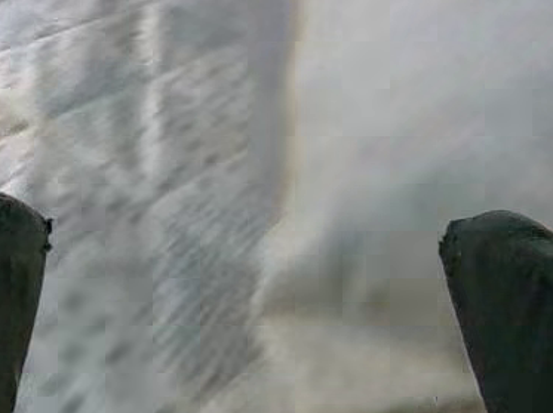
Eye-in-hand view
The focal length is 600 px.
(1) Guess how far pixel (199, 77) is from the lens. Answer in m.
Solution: Depth: 0.413 m.
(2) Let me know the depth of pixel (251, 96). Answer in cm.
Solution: Depth: 39.8 cm.
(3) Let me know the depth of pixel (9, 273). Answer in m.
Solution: Pixel (9, 273) sits about 0.079 m away.
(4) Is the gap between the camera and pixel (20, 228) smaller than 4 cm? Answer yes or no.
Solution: no
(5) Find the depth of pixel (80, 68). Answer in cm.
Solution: Close to 40.7 cm.
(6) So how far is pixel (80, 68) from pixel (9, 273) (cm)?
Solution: roughly 35.9 cm
